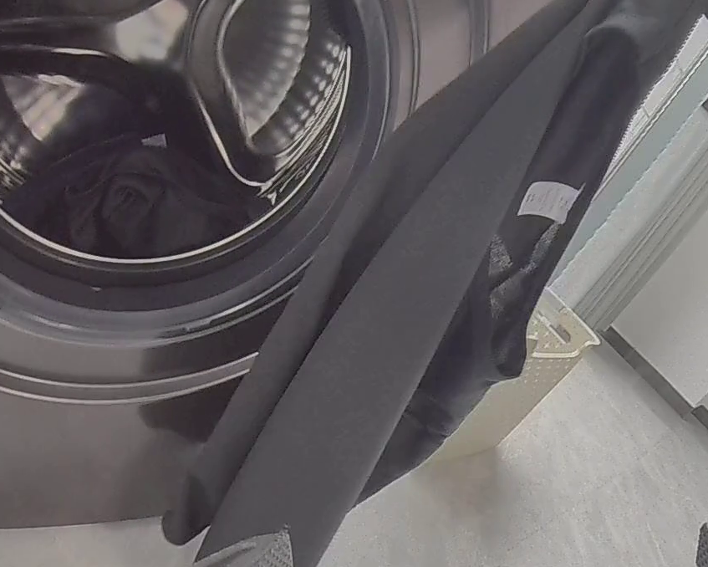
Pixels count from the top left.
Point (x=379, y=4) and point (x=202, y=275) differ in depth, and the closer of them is point (x=379, y=4).
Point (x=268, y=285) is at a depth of 14.1 inches.
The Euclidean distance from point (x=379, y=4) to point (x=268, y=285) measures 8.6 inches.
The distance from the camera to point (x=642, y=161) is 59.3 inches.
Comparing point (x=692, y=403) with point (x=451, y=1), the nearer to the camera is point (x=451, y=1).
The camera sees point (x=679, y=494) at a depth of 41.3 inches.
